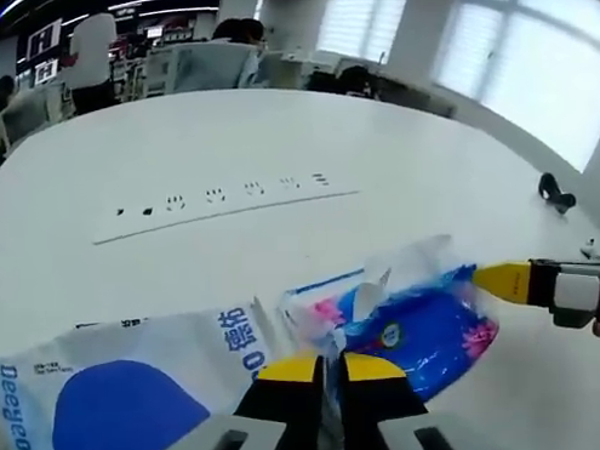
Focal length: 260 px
For the spot at pixel [130, 368] versus the spot at pixel [154, 181], the deeper object is the spot at pixel [154, 181].
The estimated distance from the spot at pixel [130, 368] to the spot at pixel [212, 255] is 10.8 centimetres.
The camera sees the spot at pixel [212, 255] at a depth of 19.3 centimetres.
Checking the spot at pixel [483, 91] against the spot at pixel [170, 332], the one with less depth is the spot at pixel [170, 332].
The spot at pixel [170, 382] is at a depth of 10.3 centimetres.
